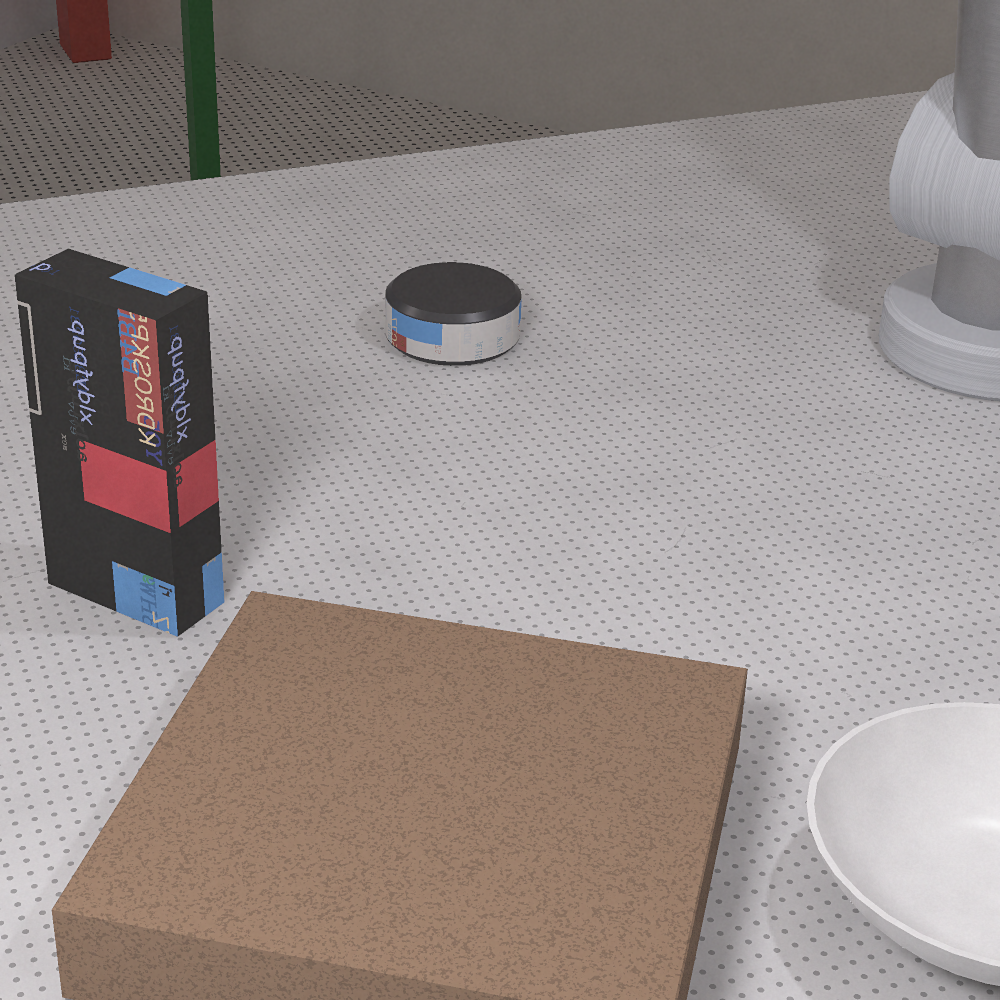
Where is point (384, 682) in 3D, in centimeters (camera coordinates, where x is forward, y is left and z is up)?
(83.8, 5.0, -7.9)

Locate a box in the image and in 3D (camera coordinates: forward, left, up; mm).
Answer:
(411, 820), at (761, 35, -125)

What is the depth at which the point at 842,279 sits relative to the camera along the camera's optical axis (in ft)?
4.345

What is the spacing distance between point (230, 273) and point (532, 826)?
642 millimetres

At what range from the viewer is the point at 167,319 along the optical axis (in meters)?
0.861

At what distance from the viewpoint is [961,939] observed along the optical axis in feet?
2.535

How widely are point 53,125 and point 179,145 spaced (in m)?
0.272

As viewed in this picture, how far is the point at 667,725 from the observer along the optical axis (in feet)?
2.684

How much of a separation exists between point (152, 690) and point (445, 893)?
0.235m

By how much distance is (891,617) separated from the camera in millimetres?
974

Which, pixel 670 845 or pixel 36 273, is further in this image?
pixel 36 273

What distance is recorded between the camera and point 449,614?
3.168ft

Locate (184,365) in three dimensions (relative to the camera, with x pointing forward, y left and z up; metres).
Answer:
(0.882, 0.143, 0.061)

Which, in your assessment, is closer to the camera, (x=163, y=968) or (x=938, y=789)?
(x=163, y=968)

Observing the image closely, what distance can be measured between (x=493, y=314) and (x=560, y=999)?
58.2 cm

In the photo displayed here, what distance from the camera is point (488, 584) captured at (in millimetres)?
990

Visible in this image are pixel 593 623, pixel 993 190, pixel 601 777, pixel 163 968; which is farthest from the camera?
pixel 993 190

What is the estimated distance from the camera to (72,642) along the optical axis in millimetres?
936
